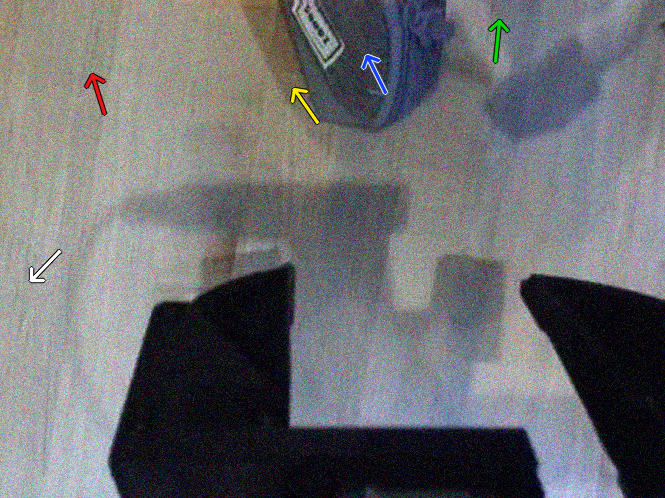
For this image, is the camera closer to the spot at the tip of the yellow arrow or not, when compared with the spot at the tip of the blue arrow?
No
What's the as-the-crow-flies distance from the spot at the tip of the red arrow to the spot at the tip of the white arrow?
Close to 12.7 centimeters.
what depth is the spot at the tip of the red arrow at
About 29.1 centimeters from the camera.
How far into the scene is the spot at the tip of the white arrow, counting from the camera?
It's roughly 28.9 centimeters from the lens.
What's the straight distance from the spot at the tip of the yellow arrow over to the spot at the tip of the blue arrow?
Roughly 6.7 centimeters.
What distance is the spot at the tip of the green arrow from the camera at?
32.0 centimeters from the camera.
